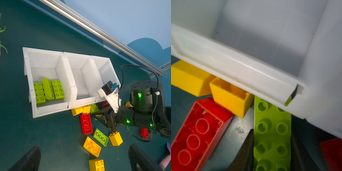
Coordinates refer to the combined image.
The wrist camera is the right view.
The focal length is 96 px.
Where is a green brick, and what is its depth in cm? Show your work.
Location: (272, 118)
Edges: (253, 133), (290, 134)
Apparent size = sqrt((290 - 253)^2 + (134 - 133)^2) = 37 px
Real size: about 2.9 cm
Distance from the camera = focal length * real size / apparent size = 96 * 2.9 / 37 = 7.5 cm
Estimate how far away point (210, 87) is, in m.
0.08
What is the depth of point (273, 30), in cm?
9.7
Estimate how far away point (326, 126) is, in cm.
6.0
